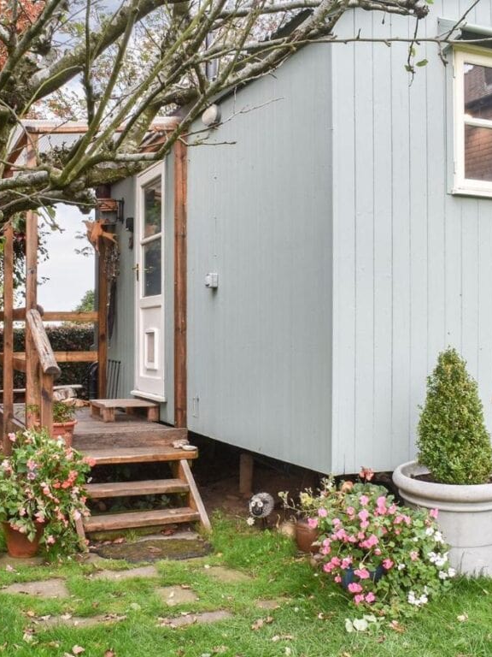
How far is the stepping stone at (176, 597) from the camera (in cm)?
376.8
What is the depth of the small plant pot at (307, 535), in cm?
438.7
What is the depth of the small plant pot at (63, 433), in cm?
502.7
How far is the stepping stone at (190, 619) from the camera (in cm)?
348.6
